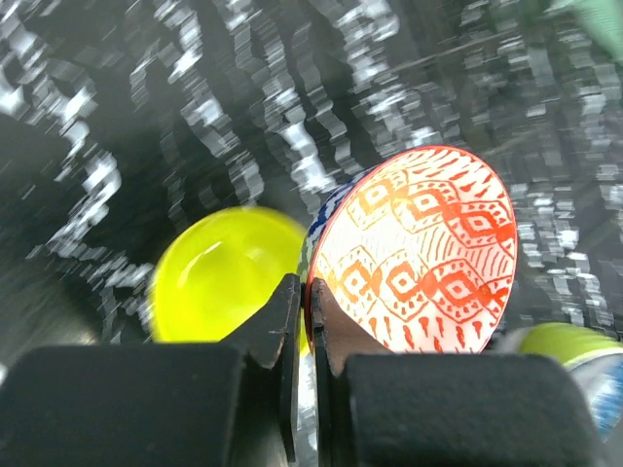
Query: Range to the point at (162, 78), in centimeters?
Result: 27.1 cm
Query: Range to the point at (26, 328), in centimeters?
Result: 23.1 cm
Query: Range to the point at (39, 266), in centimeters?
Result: 23.5 cm
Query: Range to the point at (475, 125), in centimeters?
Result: 40.6 cm
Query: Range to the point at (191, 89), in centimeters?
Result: 27.9 cm
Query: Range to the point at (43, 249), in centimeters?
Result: 23.6 cm
